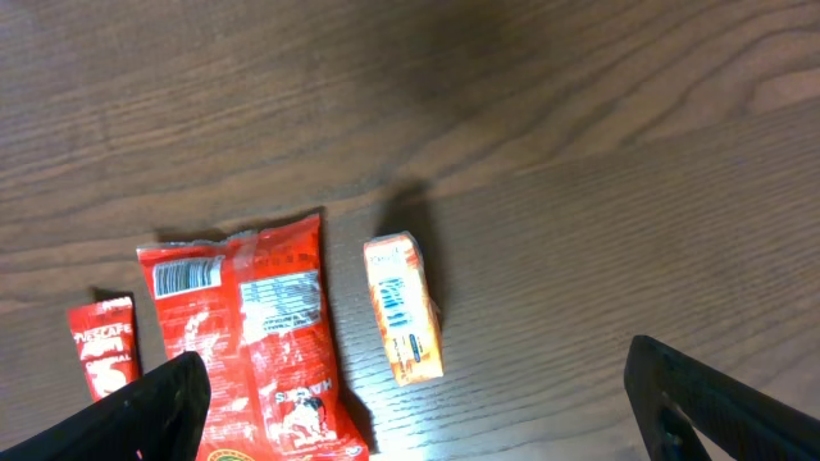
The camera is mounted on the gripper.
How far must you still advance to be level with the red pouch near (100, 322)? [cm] Approx. 13.8 centimeters
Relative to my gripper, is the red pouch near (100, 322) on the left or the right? Left
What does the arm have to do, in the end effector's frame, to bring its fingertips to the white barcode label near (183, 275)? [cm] Left: 12.7 centimeters / down: 5.1 centimeters / forward: 13.0 centimeters
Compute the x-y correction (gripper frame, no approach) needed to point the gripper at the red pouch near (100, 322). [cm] Left: 19.3 centimeters / down: 8.9 centimeters
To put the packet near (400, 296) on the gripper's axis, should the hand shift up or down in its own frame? Down
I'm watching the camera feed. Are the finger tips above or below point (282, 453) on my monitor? Above
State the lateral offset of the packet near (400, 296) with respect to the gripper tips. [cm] Left: 0.4 centimeters
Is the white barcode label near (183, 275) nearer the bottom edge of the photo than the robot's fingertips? No
